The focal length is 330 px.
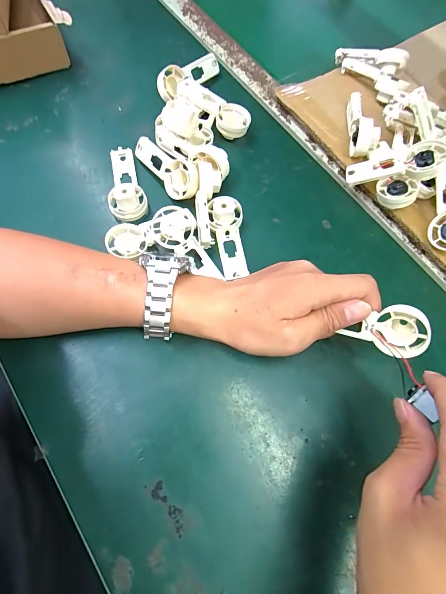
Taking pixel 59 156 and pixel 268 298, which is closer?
pixel 268 298

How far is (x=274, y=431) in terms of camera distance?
28.8 cm

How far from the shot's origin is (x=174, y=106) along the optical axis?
34.8 cm

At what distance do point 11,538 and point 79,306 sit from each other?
8.28 inches

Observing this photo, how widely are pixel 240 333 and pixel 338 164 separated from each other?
0.255 metres

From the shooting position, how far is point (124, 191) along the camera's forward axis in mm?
337

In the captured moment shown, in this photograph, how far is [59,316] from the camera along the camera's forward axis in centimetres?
26.8

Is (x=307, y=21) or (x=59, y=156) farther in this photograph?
(x=307, y=21)

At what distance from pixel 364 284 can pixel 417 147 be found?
194 mm

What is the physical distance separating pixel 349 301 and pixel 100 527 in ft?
0.866

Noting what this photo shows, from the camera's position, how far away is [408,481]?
0.187 meters

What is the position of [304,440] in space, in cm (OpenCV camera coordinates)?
(7.1, 12.5, 28.6)

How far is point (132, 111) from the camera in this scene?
1.328 feet

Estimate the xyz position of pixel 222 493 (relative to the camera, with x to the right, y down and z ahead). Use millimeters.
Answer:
(0, 163, 270)

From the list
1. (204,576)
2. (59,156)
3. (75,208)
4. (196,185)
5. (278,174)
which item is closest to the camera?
(204,576)

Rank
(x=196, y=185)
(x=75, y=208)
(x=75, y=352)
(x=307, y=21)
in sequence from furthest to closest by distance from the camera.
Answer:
(x=307, y=21), (x=75, y=208), (x=196, y=185), (x=75, y=352)

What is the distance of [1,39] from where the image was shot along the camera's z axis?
1.221ft

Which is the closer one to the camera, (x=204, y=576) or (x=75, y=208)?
(x=204, y=576)

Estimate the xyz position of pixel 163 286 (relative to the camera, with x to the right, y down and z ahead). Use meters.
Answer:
(-0.049, -0.009, 0.269)

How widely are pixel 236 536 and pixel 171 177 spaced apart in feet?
1.123

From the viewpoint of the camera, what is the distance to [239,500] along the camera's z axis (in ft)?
0.881

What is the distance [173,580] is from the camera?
0.249 meters

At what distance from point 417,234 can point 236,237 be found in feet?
0.630
